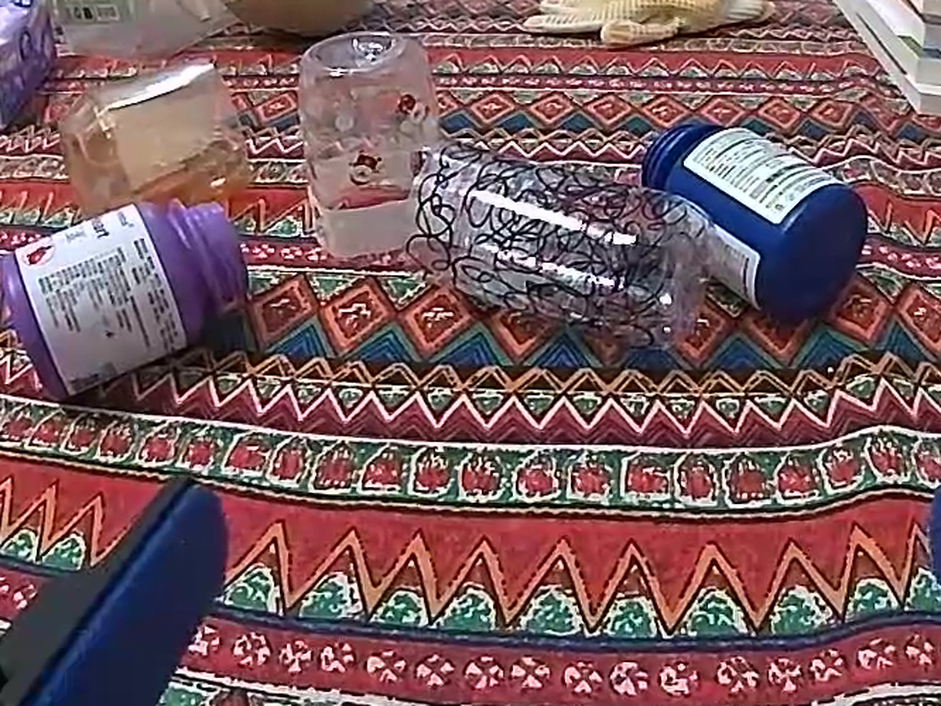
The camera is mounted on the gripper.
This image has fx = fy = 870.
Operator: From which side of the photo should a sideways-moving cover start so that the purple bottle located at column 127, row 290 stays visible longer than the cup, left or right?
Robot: right
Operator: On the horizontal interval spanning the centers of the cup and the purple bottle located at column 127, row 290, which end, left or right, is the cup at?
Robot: right
